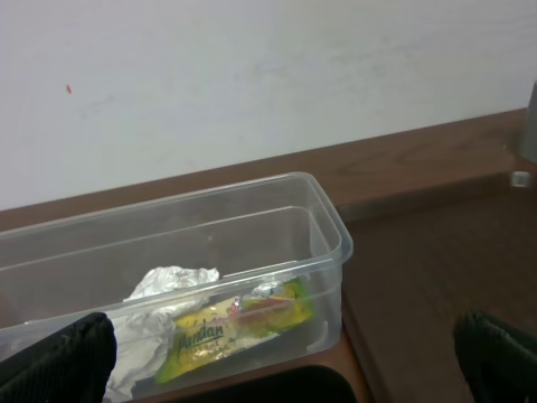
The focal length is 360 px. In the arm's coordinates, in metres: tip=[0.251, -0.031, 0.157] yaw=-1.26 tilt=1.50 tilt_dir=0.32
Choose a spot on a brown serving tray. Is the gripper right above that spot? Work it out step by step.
Brown serving tray: pixel (505, 244)
Where the gripper would land: below the picture
Gap right in the picture ~ 0.205 m
Gap up in the picture ~ 0.225 m
Picture right, in the arm's axes = (cos(yaw), sin(yaw)) = (cos(-1.26), sin(-1.26)) = (0.306, -0.952)
Picture up, in the arm's axes = (-sin(yaw), cos(yaw)) = (0.952, 0.306)
Move = gap right * picture right + gap up * picture up = 0.205 * (0.306, -0.952) + 0.225 * (0.952, 0.306) = (0.277, -0.126) m
Goal = tip + move = (0.251, -0.031) + (0.277, -0.126) = (0.528, -0.157) m
Distance to move = sqrt(0.277**2 + (-0.126)**2) = 0.304 m
Lined up (within 0.02 m)? 0.304 >= 0.02, so no
